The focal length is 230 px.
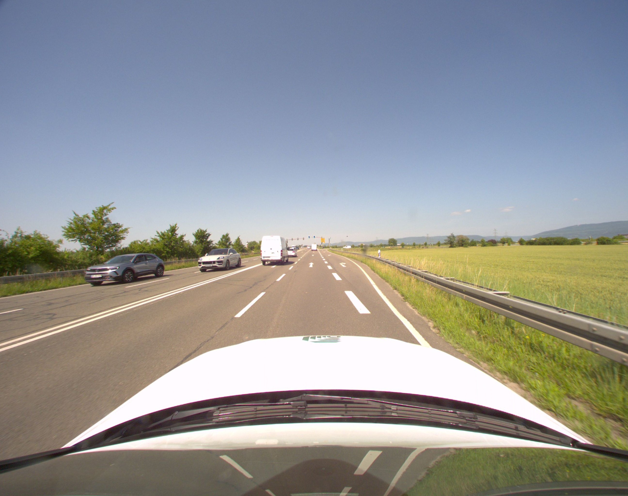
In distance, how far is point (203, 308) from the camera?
595cm

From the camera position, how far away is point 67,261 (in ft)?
59.0

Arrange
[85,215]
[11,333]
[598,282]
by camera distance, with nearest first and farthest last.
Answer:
[11,333]
[598,282]
[85,215]

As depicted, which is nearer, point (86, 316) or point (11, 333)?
point (11, 333)

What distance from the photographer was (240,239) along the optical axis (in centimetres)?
6124

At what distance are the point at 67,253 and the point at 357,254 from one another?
2649 cm

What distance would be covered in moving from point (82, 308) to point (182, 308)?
9.19 feet

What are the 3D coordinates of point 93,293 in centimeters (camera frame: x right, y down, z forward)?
(-863, 180, 904)

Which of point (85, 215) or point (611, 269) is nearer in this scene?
point (611, 269)

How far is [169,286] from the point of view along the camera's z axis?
388 inches

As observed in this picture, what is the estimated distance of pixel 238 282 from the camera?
34.5ft

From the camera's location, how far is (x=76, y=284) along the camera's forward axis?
12600mm

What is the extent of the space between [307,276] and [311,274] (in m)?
0.83

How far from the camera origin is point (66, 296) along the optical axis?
29.0 feet

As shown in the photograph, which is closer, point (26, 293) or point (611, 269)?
point (26, 293)

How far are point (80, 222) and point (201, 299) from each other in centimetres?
2182

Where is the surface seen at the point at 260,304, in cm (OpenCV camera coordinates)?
(-157, 155, 639)

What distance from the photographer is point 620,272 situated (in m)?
16.4

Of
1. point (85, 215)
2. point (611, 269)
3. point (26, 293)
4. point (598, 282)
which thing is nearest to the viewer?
point (26, 293)

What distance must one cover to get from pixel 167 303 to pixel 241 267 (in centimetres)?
1232

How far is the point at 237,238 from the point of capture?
61.2 metres

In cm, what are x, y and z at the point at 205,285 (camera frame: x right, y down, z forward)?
(-478, 162, 992)

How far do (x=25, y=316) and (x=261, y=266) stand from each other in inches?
541
